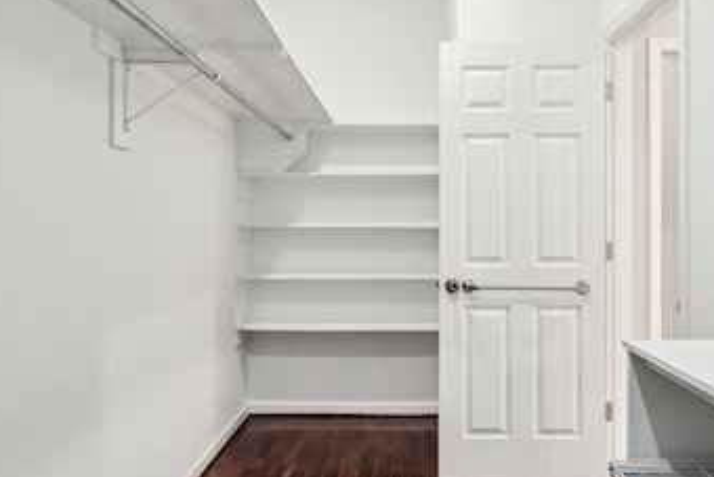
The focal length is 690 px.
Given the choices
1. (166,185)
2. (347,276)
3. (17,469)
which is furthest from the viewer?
(347,276)

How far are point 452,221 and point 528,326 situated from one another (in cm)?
61

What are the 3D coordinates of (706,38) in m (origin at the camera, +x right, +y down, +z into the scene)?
(1.11, -0.63, 2.13)

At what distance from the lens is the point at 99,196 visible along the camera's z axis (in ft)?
7.55

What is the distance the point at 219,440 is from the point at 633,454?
2686 mm

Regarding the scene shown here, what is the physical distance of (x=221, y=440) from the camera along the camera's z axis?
12.6ft

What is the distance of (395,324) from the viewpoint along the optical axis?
434 centimetres

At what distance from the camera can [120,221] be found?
8.13 ft

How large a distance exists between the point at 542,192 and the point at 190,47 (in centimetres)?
169

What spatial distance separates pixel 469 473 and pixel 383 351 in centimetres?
132

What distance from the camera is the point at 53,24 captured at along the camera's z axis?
199 centimetres

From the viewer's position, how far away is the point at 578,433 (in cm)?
317

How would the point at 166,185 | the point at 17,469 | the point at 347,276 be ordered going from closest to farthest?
the point at 17,469
the point at 166,185
the point at 347,276

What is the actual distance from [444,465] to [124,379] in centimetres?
152

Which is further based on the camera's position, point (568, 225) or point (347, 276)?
point (347, 276)

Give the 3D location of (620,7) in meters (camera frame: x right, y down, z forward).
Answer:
(1.16, -1.02, 2.97)

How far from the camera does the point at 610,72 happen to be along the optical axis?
3.17m

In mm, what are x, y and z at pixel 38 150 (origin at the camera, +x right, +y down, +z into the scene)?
(-842, -235, 1915)

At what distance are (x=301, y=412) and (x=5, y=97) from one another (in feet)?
10.3

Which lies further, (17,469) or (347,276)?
(347,276)

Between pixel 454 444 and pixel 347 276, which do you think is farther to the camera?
pixel 347 276

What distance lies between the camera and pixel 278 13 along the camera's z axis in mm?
4487

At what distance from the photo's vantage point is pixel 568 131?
10.4ft
